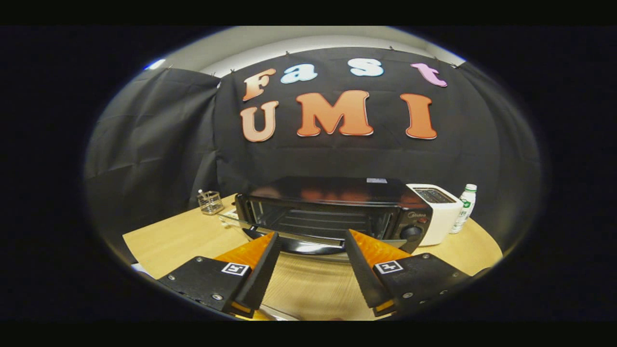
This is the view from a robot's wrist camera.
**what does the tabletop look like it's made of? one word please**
wood

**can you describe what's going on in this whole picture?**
a two-fingered gripper with orange inner pads is facing a black toaster oven on a light table, with a white appliance and a bottle off to the right and a small wire holder on the left. black cloth hangs behind it all, with big colorful letters spelling "fast umi". the view is round and warped, like it's through a fisheye lens.

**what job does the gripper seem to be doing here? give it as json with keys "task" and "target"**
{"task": "seems to be approaching the oven, maybe to use its door", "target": "black toaster oven"}

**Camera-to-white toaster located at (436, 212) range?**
26.3 centimetres

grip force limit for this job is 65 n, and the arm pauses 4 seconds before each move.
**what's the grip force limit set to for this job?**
the grip force limit is 65 n.

